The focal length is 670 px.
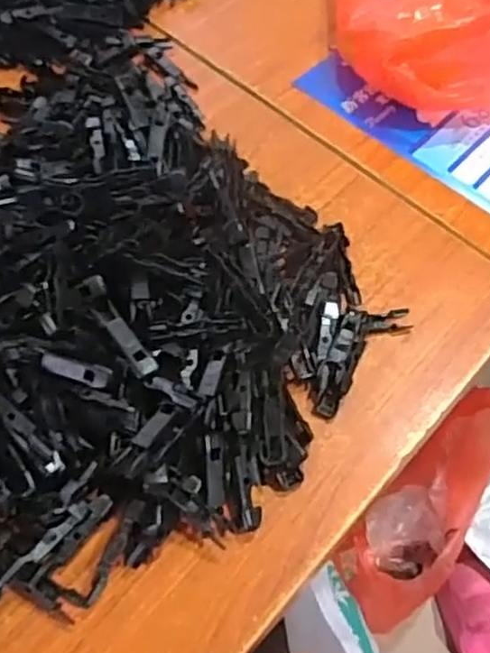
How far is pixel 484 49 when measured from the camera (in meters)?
0.450

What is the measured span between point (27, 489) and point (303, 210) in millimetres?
247

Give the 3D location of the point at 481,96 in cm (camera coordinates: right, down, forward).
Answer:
(19.7, -19.1, 52.8)

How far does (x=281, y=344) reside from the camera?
0.409 metres

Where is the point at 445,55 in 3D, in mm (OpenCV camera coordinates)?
(144, -195, 458)

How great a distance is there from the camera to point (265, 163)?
19.94 inches

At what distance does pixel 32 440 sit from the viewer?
36.6cm

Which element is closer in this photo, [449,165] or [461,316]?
[461,316]

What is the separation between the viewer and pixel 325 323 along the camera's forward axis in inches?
16.37

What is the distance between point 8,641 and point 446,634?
2.236ft

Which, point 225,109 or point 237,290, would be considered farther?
point 225,109

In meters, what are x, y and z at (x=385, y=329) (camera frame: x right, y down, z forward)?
(0.092, 0.001, 0.429)

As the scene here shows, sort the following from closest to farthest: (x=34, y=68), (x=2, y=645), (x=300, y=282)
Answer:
(x=2, y=645) → (x=300, y=282) → (x=34, y=68)

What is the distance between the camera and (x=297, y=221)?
0.469m

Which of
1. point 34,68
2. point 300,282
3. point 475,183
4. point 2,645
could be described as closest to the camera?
point 2,645

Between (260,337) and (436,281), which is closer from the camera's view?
(260,337)

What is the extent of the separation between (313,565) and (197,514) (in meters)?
0.069

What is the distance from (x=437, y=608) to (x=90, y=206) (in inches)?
28.90

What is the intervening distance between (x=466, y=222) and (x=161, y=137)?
0.224m

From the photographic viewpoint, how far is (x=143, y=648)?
0.364 m

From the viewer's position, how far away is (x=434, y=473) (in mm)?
895

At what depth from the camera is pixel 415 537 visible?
0.853 m

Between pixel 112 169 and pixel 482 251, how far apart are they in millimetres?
261
